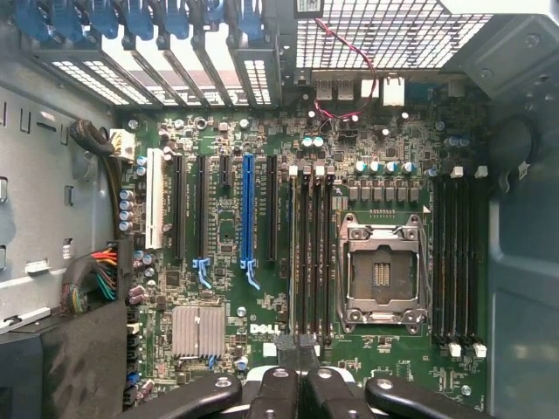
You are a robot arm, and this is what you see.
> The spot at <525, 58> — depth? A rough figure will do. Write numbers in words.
twenty centimetres
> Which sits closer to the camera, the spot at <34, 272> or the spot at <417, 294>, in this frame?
the spot at <34, 272>
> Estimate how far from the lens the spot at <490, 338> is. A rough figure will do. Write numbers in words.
twenty-nine centimetres
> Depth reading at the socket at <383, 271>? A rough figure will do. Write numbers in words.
thirty centimetres
